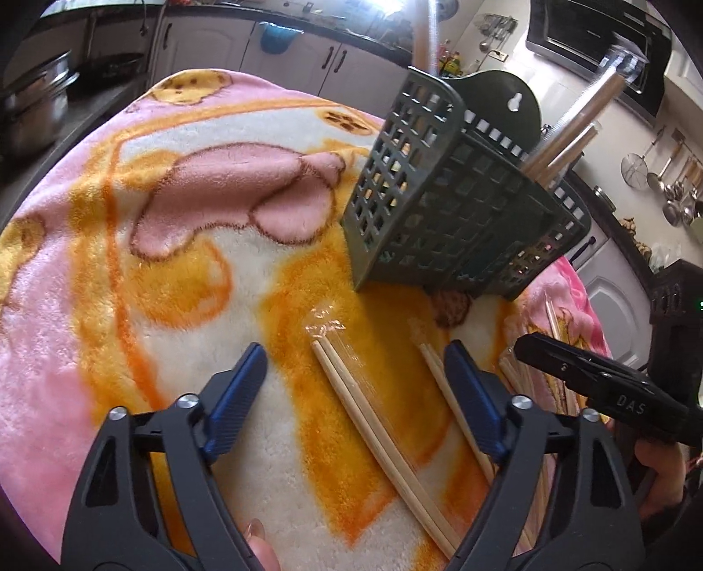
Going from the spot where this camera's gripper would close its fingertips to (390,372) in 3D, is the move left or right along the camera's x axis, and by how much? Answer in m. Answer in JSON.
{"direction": "right", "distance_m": 0.021}

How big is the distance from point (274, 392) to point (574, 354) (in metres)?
0.170

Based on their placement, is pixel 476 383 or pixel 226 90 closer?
pixel 476 383

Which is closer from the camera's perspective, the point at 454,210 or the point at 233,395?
the point at 233,395

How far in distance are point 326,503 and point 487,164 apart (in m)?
0.165

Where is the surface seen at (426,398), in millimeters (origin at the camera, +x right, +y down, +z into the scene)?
(41, 65, 134)

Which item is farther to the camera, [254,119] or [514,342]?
[254,119]

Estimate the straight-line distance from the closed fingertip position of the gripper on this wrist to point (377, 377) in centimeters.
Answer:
2.0

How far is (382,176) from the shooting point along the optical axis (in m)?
0.147

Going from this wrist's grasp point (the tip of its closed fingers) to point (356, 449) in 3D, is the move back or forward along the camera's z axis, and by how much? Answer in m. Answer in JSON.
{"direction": "back", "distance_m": 0.027}

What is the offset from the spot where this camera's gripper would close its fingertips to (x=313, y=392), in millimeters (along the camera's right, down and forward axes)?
(-17, 16, -17)

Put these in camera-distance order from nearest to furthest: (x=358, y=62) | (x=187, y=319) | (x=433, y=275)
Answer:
(x=187, y=319), (x=433, y=275), (x=358, y=62)

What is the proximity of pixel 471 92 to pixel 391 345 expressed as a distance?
17.1cm

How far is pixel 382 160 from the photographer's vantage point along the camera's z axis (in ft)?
0.489

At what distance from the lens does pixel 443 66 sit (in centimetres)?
125.0

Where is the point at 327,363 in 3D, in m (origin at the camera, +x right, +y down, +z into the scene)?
(-0.011, 0.039, 0.123)

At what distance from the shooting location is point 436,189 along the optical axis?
0.381ft

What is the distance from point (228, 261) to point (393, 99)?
146.9 cm

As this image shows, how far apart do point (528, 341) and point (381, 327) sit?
0.098m

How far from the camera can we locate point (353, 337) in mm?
141

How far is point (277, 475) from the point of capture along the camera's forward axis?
0.277 ft

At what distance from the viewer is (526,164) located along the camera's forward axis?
11.7 cm

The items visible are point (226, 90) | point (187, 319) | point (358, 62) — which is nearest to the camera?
point (187, 319)

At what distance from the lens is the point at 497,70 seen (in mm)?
121

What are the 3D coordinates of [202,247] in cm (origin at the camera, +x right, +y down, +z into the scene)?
(-8.3, -1.8, 13.4)

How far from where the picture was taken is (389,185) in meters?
0.138

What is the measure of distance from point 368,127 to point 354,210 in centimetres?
28.2
